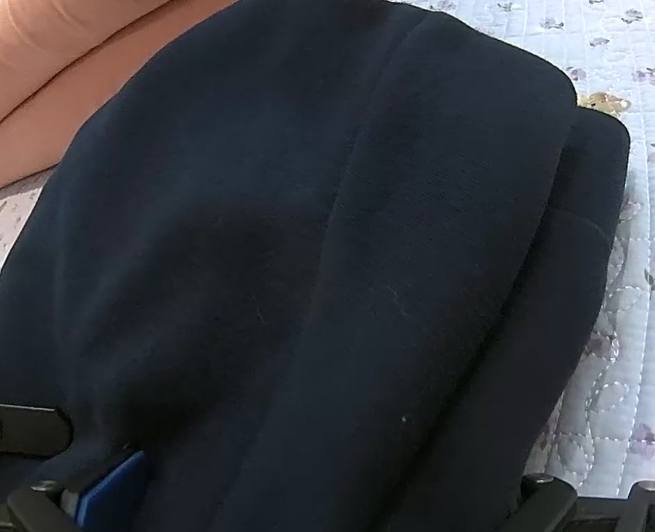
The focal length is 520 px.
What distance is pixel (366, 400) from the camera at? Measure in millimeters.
90 mm
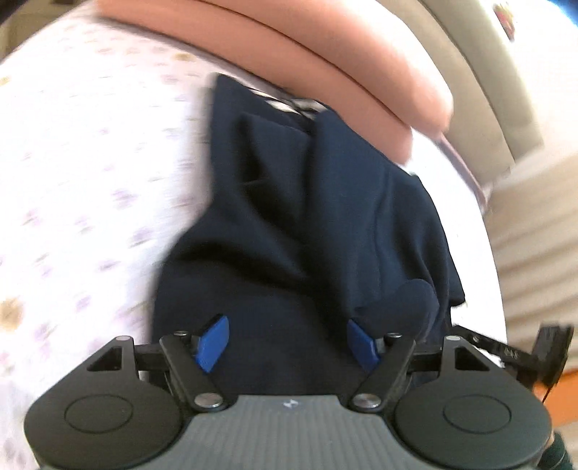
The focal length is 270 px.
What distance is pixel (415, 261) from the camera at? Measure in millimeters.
304 mm
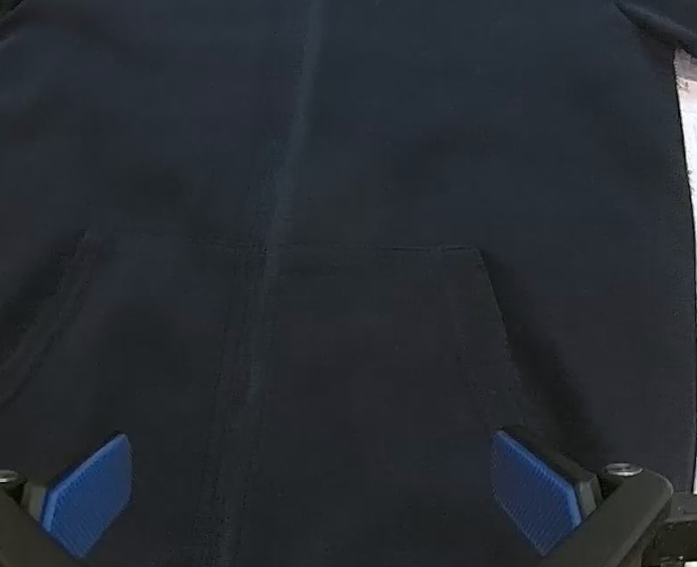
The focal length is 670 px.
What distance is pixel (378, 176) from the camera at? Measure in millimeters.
389 mm
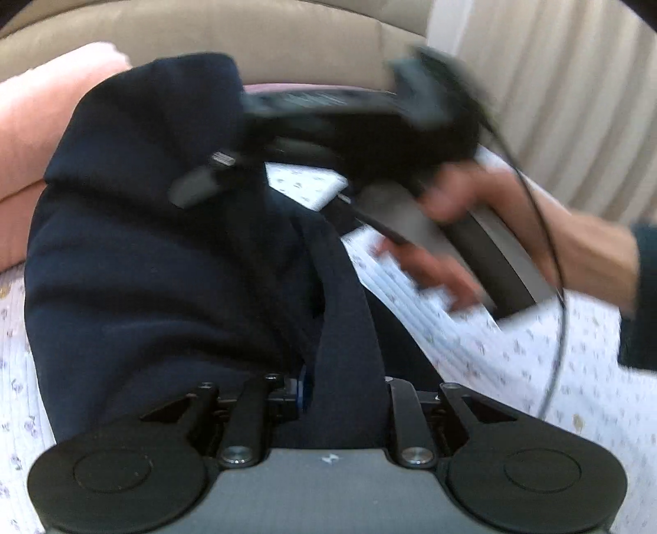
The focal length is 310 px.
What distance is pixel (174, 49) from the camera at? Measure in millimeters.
555 mm
